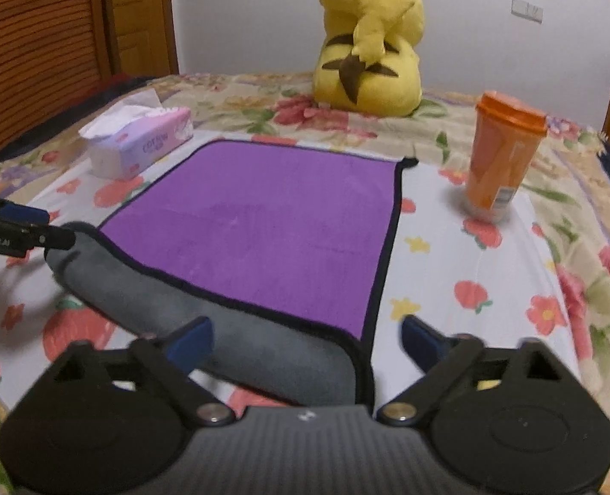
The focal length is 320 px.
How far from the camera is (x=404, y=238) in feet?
0.935

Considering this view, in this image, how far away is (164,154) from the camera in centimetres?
42.5

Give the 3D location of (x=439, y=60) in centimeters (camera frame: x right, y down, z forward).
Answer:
(64.4, -90.2, 123.5)

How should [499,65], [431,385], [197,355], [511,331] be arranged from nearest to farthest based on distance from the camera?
[431,385] → [197,355] → [511,331] → [499,65]

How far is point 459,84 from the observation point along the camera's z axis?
127.3cm

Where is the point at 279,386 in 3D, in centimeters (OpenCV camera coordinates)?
(-1.4, 7.8, 16.4)

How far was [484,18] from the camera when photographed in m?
1.000

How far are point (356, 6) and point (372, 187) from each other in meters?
0.390

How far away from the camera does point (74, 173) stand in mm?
399

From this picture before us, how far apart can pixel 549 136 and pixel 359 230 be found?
69.3 centimetres

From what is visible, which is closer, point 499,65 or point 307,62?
point 499,65

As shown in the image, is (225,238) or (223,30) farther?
(223,30)

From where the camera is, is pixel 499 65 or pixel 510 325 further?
pixel 499 65

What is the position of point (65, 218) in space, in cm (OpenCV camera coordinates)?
(-29.9, -3.5, 31.2)

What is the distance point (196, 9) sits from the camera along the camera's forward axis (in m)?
1.379

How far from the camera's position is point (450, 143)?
1.650 feet

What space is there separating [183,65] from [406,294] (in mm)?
2033

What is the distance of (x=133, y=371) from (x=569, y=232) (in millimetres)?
468

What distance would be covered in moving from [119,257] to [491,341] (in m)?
0.303

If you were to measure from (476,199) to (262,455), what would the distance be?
0.333 metres

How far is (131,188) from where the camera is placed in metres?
0.361

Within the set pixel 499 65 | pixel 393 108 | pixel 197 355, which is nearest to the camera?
pixel 197 355

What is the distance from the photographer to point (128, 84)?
761mm
